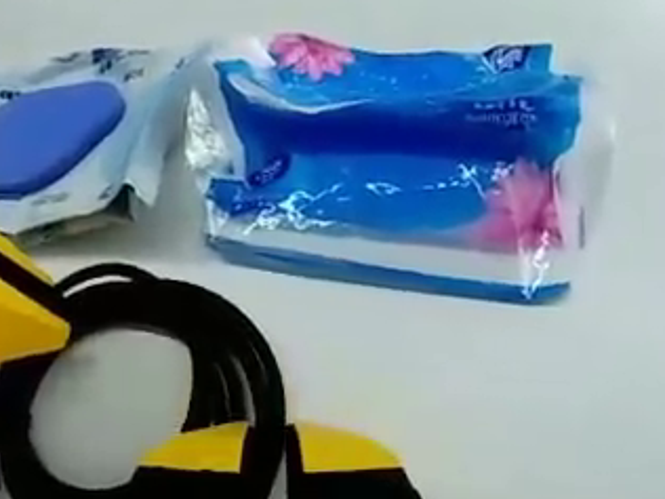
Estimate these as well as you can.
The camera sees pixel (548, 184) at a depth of 136 millimeters.
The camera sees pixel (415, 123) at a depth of 139 millimeters.
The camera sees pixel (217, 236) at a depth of 151 millimeters.
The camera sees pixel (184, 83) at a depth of 162 millimeters.
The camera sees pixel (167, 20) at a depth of 237 millimeters.
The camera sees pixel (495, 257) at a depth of 135 millimeters.
